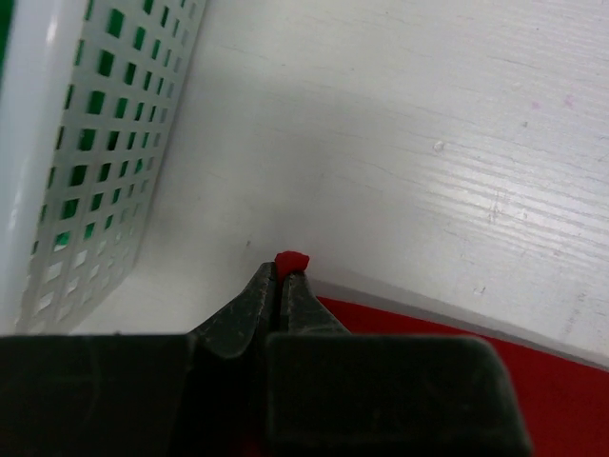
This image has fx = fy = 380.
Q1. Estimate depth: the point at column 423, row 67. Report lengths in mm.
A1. Around 149 mm

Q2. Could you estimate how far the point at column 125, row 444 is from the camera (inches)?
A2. Around 1.1 in

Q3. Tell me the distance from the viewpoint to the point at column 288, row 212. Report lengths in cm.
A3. Around 17.1 cm

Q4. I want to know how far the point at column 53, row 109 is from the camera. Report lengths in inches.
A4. Around 3.0 in

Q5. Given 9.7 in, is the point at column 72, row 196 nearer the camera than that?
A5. Yep

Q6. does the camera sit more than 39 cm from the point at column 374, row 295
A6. Nope

